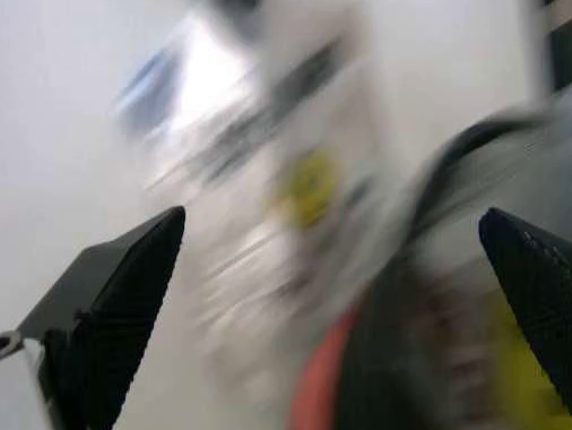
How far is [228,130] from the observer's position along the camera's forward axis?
16.67 inches

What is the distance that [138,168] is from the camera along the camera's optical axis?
1.409 feet

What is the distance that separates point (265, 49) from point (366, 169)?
19.3 centimetres

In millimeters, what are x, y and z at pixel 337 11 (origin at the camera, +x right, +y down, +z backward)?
(69, -201, -482)

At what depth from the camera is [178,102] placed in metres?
0.42

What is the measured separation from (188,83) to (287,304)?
0.22 metres

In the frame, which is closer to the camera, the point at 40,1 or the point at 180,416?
the point at 40,1

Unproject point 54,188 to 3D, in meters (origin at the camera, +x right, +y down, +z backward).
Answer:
(-0.245, -0.021, -0.401)

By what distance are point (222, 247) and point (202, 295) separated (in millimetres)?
57

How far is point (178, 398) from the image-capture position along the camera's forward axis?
48.9cm

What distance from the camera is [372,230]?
50.9 cm

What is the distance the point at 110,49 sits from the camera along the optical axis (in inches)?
15.79

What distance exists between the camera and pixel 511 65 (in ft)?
2.08

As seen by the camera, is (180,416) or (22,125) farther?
(180,416)

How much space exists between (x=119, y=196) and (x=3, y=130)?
0.373ft

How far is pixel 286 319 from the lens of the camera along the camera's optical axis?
42.1 centimetres
